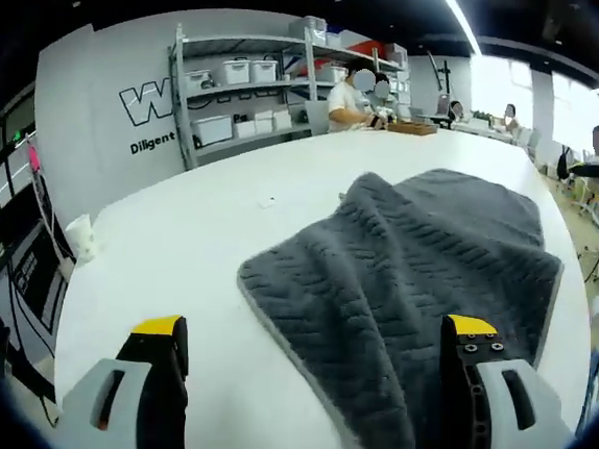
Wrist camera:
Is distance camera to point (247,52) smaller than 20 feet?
yes

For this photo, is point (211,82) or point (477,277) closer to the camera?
point (477,277)

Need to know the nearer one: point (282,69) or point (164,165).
point (164,165)

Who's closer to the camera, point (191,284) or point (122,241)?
point (191,284)

